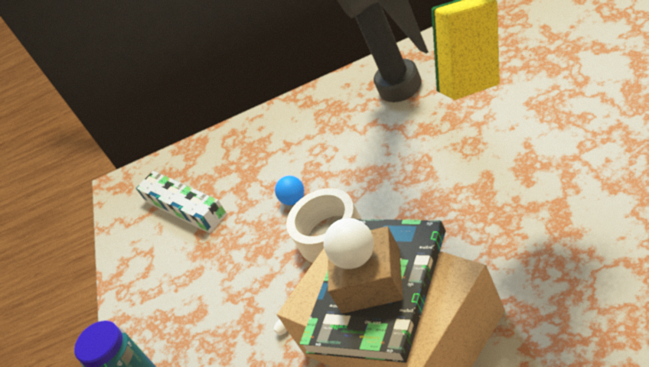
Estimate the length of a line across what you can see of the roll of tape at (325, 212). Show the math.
Actual span ≈ 10.2 cm
Endpoints: (294, 242), (347, 193)
Span in pixels = √((347 − 294)² + (242 − 193)²) = 72 px
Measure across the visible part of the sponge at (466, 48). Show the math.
Actual span ≈ 7.5 cm
Endpoints: (434, 50), (498, 48)
Span in pixels = √((498 − 434)² + (50 − 48)²) = 64 px
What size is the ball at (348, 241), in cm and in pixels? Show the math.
Actual span ≈ 5.5 cm
Endpoints: (348, 219), (348, 268)
Span in pixels = 268 − 219 = 49 px
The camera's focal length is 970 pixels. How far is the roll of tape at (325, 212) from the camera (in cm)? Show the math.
Depth = focal length × actual span ÷ span in pixels = 970 × 10.2 ÷ 72 = 137.4 cm
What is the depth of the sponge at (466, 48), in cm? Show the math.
Depth = focal length × actual span ÷ span in pixels = 970 × 7.5 ÷ 64 = 113.7 cm
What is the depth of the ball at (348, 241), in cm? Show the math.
Depth = focal length × actual span ÷ span in pixels = 970 × 5.5 ÷ 49 = 108.9 cm
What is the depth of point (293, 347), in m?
1.277
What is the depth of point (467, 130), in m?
1.428
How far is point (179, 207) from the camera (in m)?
1.497
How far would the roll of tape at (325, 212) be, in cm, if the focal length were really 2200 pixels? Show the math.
Depth = focal length × actual span ÷ span in pixels = 2200 × 10.2 ÷ 72 = 311.7 cm
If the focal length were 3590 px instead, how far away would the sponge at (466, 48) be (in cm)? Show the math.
Depth = focal length × actual span ÷ span in pixels = 3590 × 7.5 ÷ 64 = 420.7 cm
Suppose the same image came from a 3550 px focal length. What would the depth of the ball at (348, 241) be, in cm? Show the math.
Depth = focal length × actual span ÷ span in pixels = 3550 × 5.5 ÷ 49 = 398.5 cm
